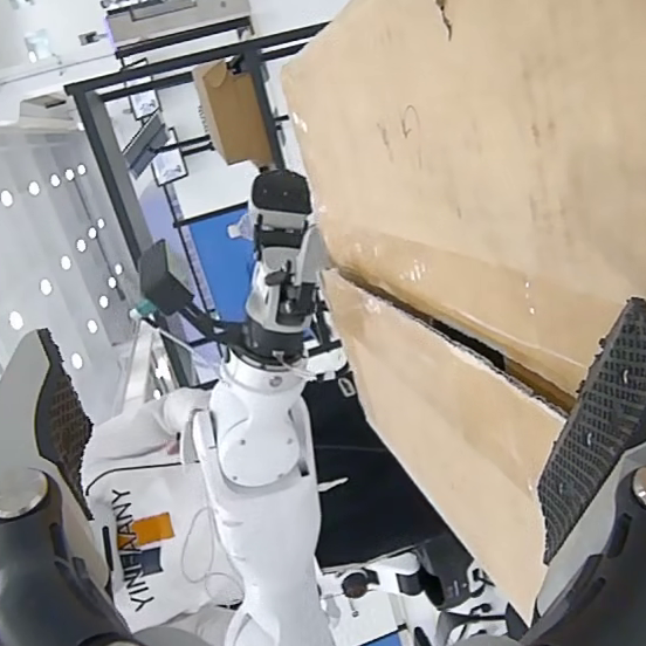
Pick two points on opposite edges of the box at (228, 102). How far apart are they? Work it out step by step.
True span ≈ 22.1 cm
Endpoints: (217, 61), (244, 159)
Span in the image = √((244 - 217)² + (159 - 61)²) = 102 px
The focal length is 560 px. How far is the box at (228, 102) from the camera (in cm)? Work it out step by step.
Distance from the camera = focal length · true span / span in the image = 560 · 22.1 / 102 = 121.3 cm
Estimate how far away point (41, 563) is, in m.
0.072
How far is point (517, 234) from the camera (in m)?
0.137
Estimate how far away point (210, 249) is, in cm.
340.5
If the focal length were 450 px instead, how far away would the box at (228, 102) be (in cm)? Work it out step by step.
Distance from the camera = focal length · true span / span in the image = 450 · 22.1 / 102 = 97.5 cm
